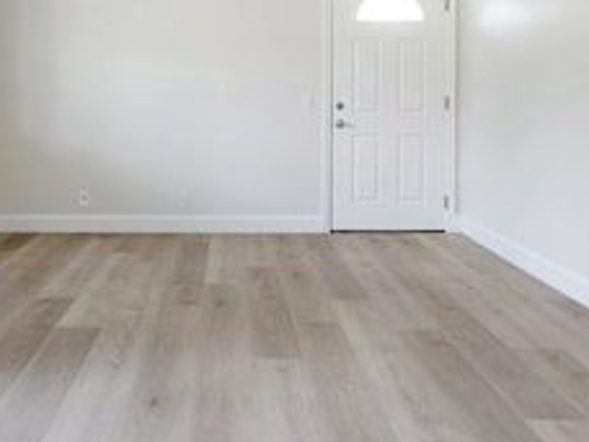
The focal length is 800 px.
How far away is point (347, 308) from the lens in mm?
4615

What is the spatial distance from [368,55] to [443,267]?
2126mm

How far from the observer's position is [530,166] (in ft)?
17.8

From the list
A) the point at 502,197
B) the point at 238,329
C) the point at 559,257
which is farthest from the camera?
the point at 502,197

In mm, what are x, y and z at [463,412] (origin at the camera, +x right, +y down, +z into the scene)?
(636, 700, 3123)

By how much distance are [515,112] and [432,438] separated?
10.9 ft

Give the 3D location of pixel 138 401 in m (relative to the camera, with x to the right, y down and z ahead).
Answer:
(-0.60, 0.68, 3.21)

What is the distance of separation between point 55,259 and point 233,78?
2136mm

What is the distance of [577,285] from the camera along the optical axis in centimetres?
474

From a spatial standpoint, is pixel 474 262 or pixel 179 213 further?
pixel 179 213

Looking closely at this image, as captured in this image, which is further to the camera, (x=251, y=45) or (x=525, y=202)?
(x=251, y=45)

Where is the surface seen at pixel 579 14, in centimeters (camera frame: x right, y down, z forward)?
(166, -121, 452)

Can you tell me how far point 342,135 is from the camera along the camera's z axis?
694cm

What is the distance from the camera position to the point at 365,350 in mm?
3861

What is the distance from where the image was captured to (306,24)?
6.77 m

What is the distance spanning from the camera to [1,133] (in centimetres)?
687

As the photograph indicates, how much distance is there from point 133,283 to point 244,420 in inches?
93.5

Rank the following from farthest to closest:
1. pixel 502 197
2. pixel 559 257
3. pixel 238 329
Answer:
pixel 502 197 > pixel 559 257 > pixel 238 329

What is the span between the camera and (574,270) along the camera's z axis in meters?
4.79

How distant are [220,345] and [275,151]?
324 centimetres

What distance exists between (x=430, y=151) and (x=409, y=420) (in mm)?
4234

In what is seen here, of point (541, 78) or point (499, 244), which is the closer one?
point (541, 78)

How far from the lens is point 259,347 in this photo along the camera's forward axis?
12.8 ft
